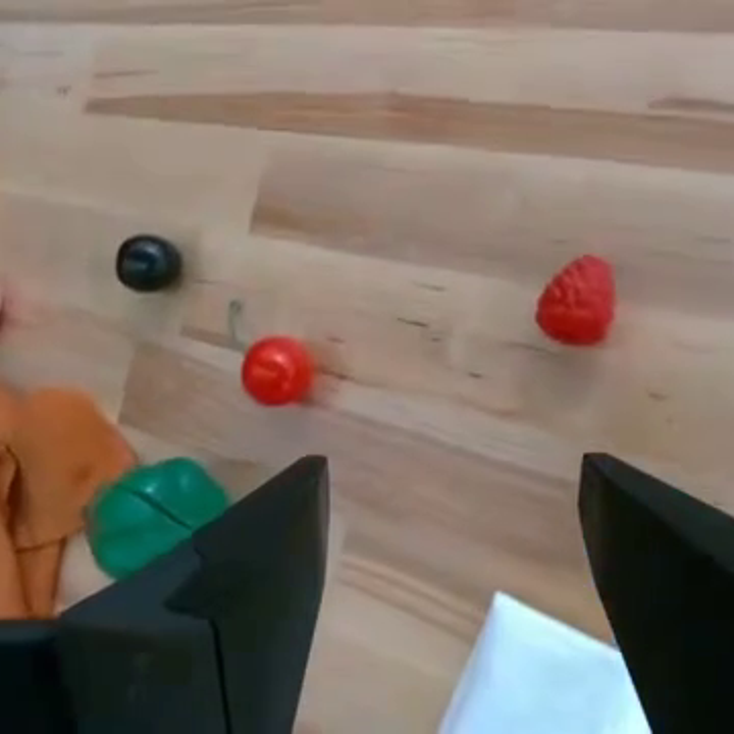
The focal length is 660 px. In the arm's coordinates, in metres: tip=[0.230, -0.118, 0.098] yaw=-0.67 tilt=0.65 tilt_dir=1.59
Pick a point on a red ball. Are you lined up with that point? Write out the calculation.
Red ball: pixel (276, 363)
Going straight down, the gripper lands at: (587, 468)
Gap right in the picture: about -0.103 m
Gap up in the picture: about 0.035 m
Picture right, in the arm's axes = (cos(yaw), sin(yaw)) = (cos(-0.67), sin(-0.67)) = (0.784, -0.621)
Picture up, in the arm's axes = (-sin(yaw), cos(yaw)) = (0.621, 0.784)
Move = gap right * picture right + gap up * picture up = -0.103 * (0.784, -0.621) + 0.035 * (0.621, 0.784) = (-0.059, 0.091) m
Target = tip + move = (0.230, -0.118) + (-0.059, 0.091) = (0.171, -0.027) m
Distance to move = sqrt((-0.059)^2 + 0.091^2) = 0.108 m
Lined up (within 0.02 m)? 0.108 >= 0.02, so no
